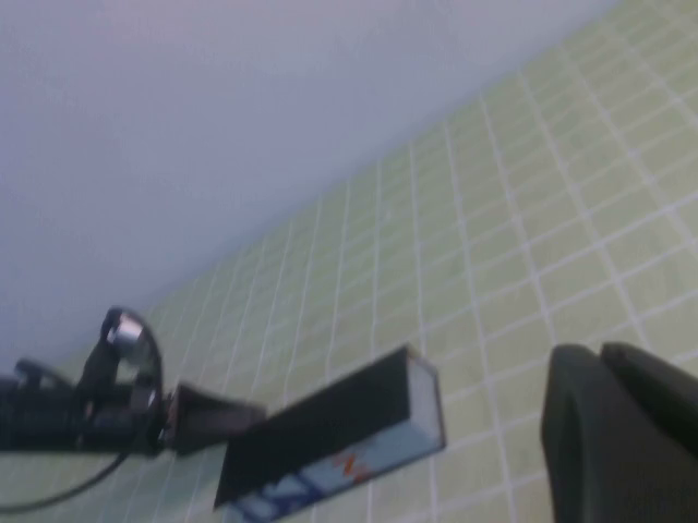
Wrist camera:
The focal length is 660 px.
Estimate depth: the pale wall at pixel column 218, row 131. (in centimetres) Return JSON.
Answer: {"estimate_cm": 80.2}
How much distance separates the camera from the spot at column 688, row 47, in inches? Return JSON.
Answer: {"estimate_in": 22.5}
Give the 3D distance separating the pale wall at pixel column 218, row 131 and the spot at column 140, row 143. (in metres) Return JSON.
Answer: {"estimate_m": 0.100}
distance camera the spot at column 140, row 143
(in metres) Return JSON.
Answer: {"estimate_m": 0.816}
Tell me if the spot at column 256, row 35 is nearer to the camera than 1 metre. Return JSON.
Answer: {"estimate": true}
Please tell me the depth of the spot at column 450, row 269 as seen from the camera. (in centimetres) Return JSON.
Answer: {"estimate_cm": 55.2}
